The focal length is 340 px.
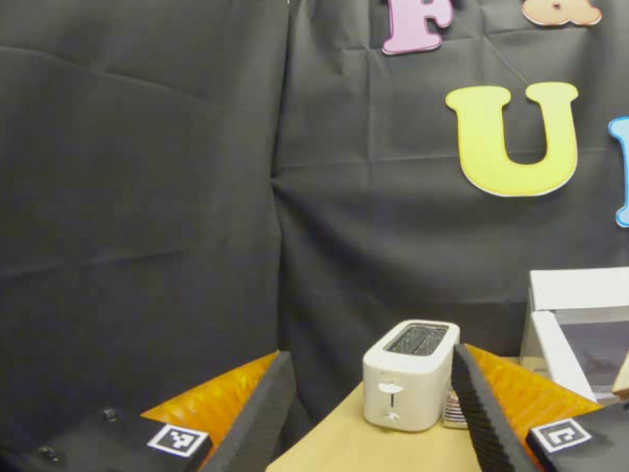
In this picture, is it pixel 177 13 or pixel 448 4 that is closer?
pixel 177 13

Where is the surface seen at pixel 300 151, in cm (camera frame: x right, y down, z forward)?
(-4.5, -28.1, 97.0)

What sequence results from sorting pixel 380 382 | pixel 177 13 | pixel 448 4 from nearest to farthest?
1. pixel 380 382
2. pixel 177 13
3. pixel 448 4

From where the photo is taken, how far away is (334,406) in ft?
3.503

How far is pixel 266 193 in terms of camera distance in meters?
0.981

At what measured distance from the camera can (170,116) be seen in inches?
27.58

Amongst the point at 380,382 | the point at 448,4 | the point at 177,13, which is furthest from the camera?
the point at 448,4

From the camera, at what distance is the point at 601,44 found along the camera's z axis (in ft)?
1.823

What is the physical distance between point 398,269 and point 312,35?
0.949m

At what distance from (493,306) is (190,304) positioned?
0.750m

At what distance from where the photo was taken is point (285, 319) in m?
1.066

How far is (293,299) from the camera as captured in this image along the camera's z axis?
103.2cm

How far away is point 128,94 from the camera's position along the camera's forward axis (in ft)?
1.979

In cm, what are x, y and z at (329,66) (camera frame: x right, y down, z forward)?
(2.9, -61.5, 95.7)

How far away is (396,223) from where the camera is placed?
2.832 ft

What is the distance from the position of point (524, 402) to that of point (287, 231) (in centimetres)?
92.9

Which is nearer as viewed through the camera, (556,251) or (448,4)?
(556,251)

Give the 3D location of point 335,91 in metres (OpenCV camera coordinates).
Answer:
(0.052, -0.497, 0.939)

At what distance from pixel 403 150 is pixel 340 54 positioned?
460mm

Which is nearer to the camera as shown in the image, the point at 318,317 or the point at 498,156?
the point at 498,156

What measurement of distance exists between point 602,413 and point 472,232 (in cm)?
78.9

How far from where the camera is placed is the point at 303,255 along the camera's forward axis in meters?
0.988

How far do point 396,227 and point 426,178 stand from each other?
0.169 metres
